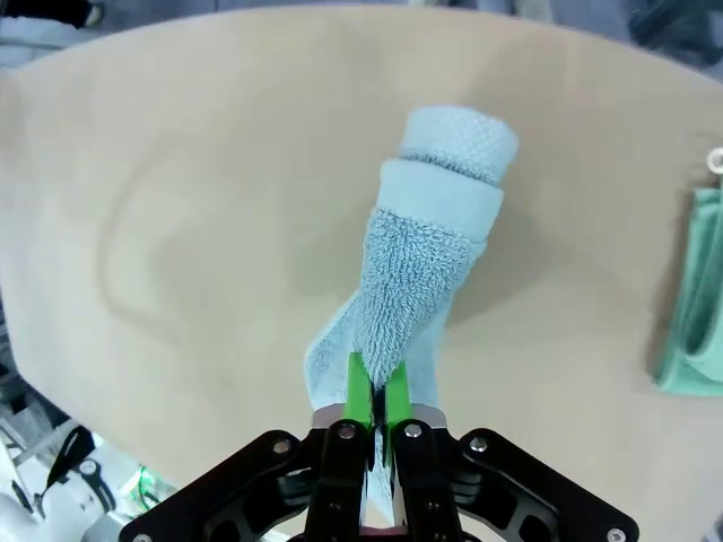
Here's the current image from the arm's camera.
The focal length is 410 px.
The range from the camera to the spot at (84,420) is 558 mm.
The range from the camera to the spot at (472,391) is 337 mm.
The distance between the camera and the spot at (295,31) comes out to 299 mm.
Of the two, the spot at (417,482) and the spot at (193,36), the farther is the spot at (193,36).
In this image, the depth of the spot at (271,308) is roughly 374 mm.
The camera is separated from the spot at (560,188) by 274 mm.
